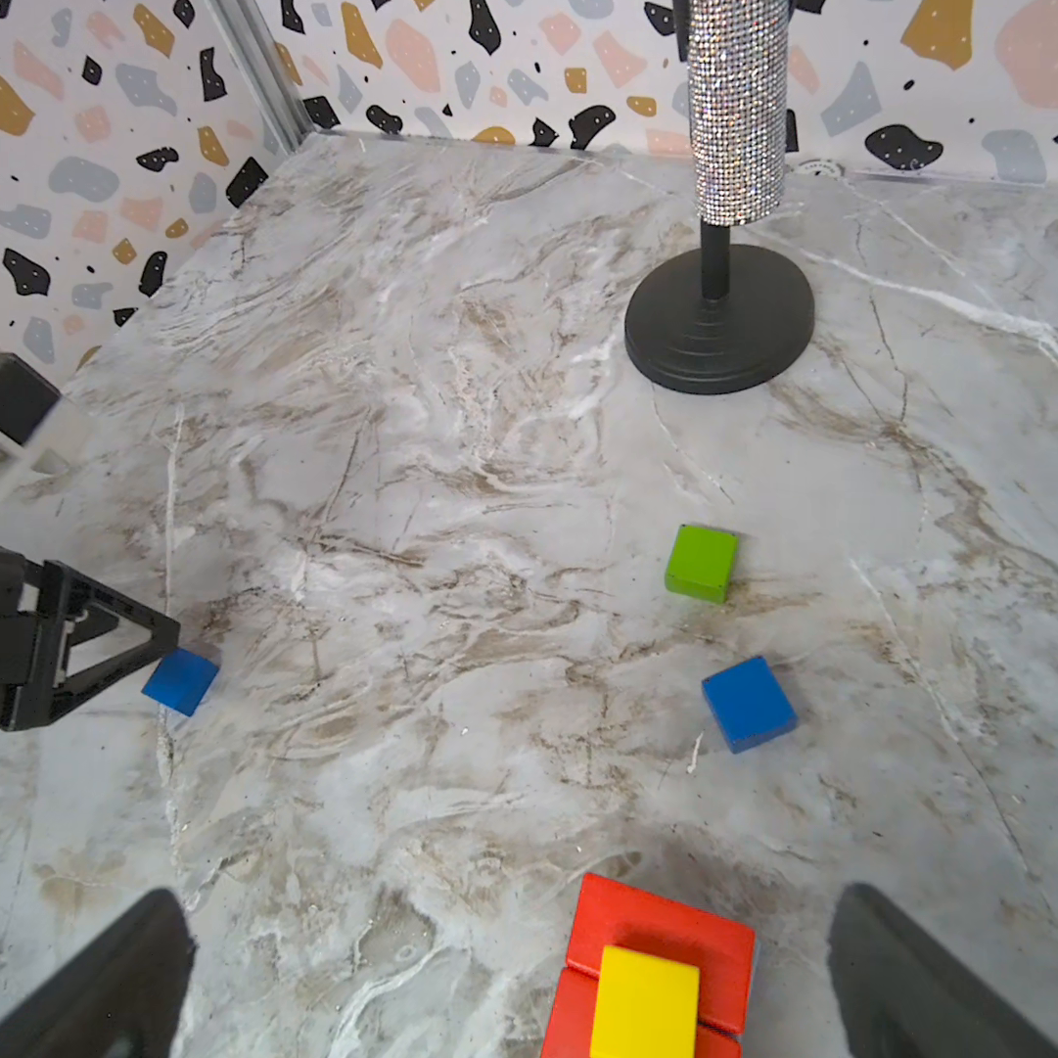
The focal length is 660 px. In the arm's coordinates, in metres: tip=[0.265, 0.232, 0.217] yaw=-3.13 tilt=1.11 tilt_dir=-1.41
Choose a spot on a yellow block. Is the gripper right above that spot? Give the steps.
Yellow block: at (639, 1030)
Going straight down, the gripper lands at: (629, 991)
Offset right in the picture ≈ 0.002 m
Offset up in the picture ≈ -0.009 m
Picture right, in the arm's axes = (cos(yaw), sin(yaw)) = (cos(-3.13), sin(-3.13)) = (-1.000, -0.012)
Picture up, in the arm's axes = (-sin(yaw), cos(yaw)) = (0.012, -1.000)
Move = offset right × picture right + offset up × picture up = 0.002 × (-1.000, -0.012) + (-0.009) × (0.012, -1.000) = (-0.002, 0.009) m
New position = tip + move = (0.265, 0.232) + (-0.002, 0.009) = (0.263, 0.241) m
Length of the move = √((-0.002)² + 0.009²) = 0.009 m
Lined up (within 0.02 m)? 0.009 < 0.02, so yes
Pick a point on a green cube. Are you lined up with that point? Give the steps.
Green cube: at (698, 573)
Going straight down, the gripper lands at: (629, 991)
Offset right in the picture ≈ 0.047 m
Offset up in the picture ≈ 0.163 m
Picture right, in the arm's axes = (cos(yaw), sin(yaw)) = (cos(-3.13), sin(-3.13)) = (-1.000, -0.012)
Picture up, in the arm's axes = (-sin(yaw), cos(yaw)) = (0.012, -1.000)
Move = offset right × picture right + offset up × picture up = 0.047 × (-1.000, -0.012) + 0.163 × (0.012, -1.000) = (-0.045, -0.164) m
New position = tip + move = (0.265, 0.232) + (-0.045, -0.164) = (0.220, 0.068) m
Length of the move = √((-0.045)² + (-0.164)²) = 0.170 m
Lined up (within 0.02 m)? 0.170 ≥ 0.02, so no
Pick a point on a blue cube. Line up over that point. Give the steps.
Blue cube: at (744, 695)
Going straight down, the gripper lands at: (629, 991)
Offset right in the picture ≈ 0.056 m
Offset up in the picture ≈ 0.103 m
Picture right, in the arm's axes = (cos(yaw), sin(yaw)) = (cos(-3.13), sin(-3.13)) = (-1.000, -0.012)
Picture up, in the arm's axes = (-sin(yaw), cos(yaw)) = (0.012, -1.000)
Move = offset right × picture right + offset up × picture up = 0.056 × (-1.000, -0.012) + 0.103 × (0.012, -1.000) = (-0.055, -0.104) m
New position = tip + move = (0.265, 0.232) + (-0.055, -0.104) = (0.210, 0.128) m
Length of the move = √((-0.055)² + (-0.104)²) = 0.118 m
Lined up already (within 0.02 m)? 0.118 ≥ 0.02, so no
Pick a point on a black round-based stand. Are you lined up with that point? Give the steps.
Black round-based stand: at (717, 320)
Going straight down, the gripper lands at: (629, 991)
Offset right in the picture ≈ 0.085 m
Offset up in the picture ≈ 0.321 m
Picture right, in the arm's axes = (cos(yaw), sin(yaw)) = (cos(-3.13), sin(-3.13)) = (-1.000, -0.012)
Picture up, in the arm's axes = (-sin(yaw), cos(yaw)) = (0.012, -1.000)
Move = offset right × picture right + offset up × picture up = 0.085 × (-1.000, -0.012) + 0.321 × (0.012, -1.000) = (-0.081, -0.322) m
New position = tip + move = (0.265, 0.232) + (-0.081, -0.322) = (0.184, -0.090) m
Length of the move = √((-0.081)² + (-0.322)²) = 0.332 m
Lined up (within 0.02 m)? 0.332 ≥ 0.02, so no
